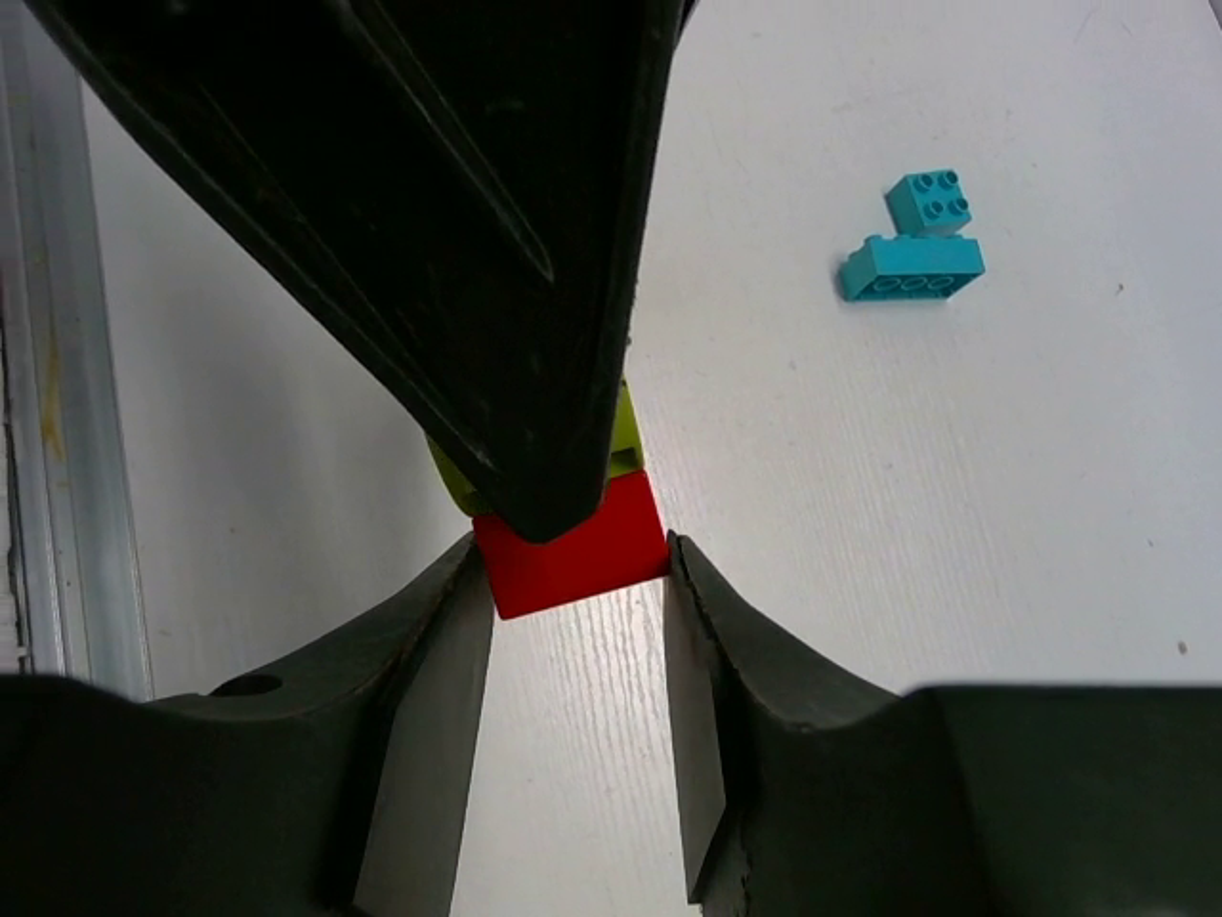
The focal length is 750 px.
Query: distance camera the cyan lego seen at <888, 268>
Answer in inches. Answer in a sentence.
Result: The range from the camera to the cyan lego seen at <888, 268> is 14.4 in.
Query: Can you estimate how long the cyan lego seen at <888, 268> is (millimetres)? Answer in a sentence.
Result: The object referred to as the cyan lego seen at <888, 268> is roughly 71 mm long.
